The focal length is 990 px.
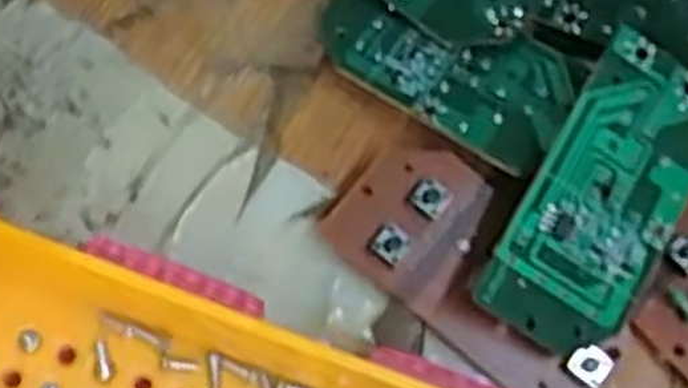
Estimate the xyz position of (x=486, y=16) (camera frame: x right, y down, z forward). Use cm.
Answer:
(2.9, -3.6, 20.3)

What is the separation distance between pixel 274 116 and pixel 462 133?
0.126ft

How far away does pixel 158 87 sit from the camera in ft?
0.666

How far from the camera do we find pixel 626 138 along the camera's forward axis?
19.2 centimetres

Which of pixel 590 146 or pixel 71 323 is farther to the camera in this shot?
pixel 590 146

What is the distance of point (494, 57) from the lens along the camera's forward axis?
20.2 cm

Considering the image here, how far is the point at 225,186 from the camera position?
199mm

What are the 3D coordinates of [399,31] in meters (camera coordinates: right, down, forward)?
(0.011, -0.034, 0.205)

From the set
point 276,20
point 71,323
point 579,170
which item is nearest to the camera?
point 71,323

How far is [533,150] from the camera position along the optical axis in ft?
0.636

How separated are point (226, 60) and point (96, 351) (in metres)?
0.070

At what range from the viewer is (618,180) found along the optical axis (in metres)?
0.191

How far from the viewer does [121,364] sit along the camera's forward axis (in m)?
0.167

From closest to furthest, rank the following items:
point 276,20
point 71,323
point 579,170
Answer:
point 71,323
point 579,170
point 276,20

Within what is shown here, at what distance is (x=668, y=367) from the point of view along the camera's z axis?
0.195 meters

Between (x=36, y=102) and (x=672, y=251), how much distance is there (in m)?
0.130

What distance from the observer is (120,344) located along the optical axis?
0.167 meters

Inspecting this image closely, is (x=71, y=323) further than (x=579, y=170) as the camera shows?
No

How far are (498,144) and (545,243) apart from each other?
0.074 feet

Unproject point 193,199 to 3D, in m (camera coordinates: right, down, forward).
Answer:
(-0.031, 0.001, 0.197)

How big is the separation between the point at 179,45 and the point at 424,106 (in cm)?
5.3

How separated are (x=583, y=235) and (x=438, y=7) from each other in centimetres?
5.5
